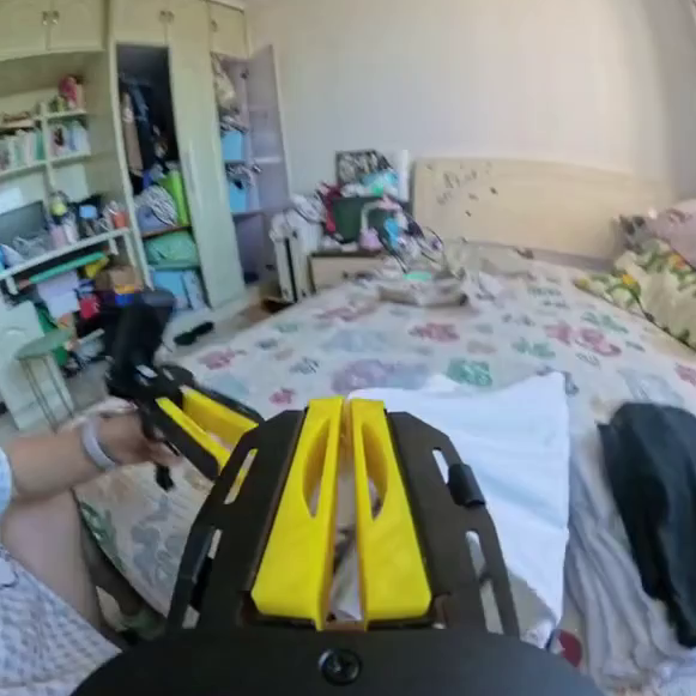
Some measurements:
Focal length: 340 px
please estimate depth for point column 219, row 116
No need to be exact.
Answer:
Close to 252 cm.
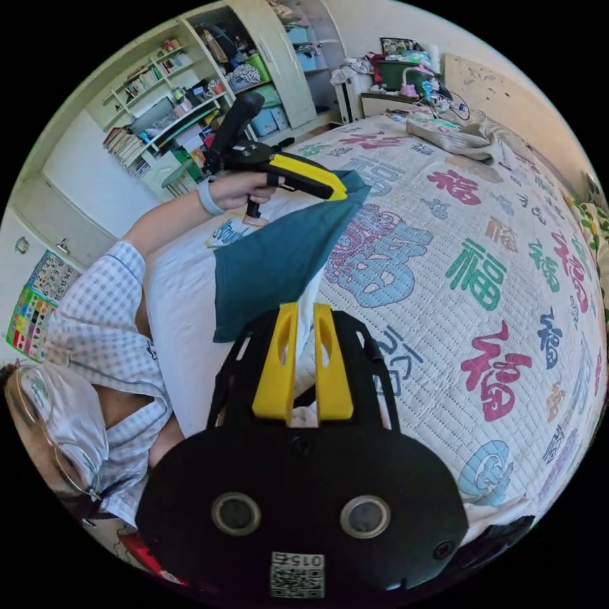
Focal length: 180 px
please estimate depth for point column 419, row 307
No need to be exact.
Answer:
Close to 20 cm.
